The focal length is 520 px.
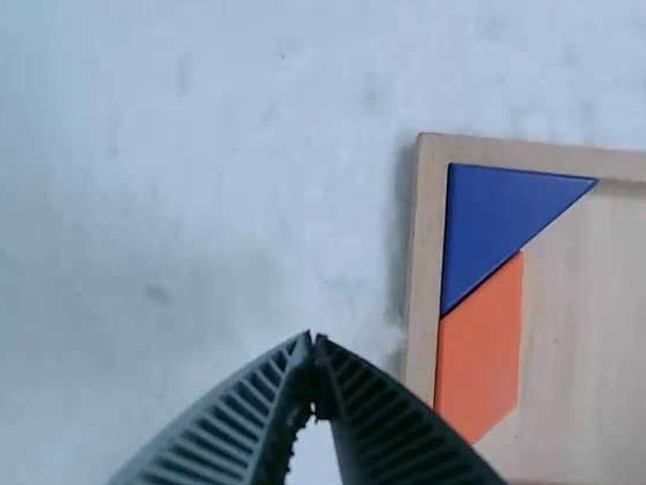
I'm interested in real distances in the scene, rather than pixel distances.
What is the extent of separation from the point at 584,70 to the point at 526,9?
0.092 ft

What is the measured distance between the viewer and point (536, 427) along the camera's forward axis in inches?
6.30

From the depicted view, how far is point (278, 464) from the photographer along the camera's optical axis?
96 mm

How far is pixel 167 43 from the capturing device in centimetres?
17.7

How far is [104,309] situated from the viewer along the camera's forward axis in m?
0.167

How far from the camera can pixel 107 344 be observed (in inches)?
6.51

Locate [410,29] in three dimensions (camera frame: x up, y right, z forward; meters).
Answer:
(0.070, 0.029, 0.177)

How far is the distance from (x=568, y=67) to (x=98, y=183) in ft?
0.518

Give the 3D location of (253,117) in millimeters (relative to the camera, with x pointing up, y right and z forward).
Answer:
(41, -23, 173)

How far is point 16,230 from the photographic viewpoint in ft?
0.557

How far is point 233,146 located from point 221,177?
0.011 meters

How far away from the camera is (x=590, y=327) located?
16.3 cm

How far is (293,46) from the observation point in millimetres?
176

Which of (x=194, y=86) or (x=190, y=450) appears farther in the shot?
(x=194, y=86)

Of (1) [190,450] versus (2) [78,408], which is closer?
(1) [190,450]

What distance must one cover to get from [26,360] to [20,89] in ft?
0.284

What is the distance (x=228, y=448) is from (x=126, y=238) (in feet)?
0.322

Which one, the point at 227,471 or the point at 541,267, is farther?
the point at 541,267

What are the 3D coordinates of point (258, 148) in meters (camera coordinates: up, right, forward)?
(0.030, -0.021, 0.172)

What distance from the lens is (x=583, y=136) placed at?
17.2cm

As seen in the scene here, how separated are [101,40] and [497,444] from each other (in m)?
0.181
